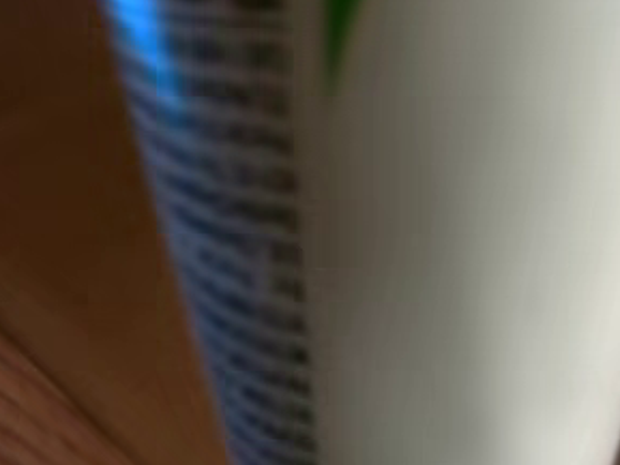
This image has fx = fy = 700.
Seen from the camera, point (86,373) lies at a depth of two hundred eighty-four millimetres.
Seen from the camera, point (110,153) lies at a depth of two hundred twenty-two millimetres.
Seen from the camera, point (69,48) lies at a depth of two hundred two millimetres.
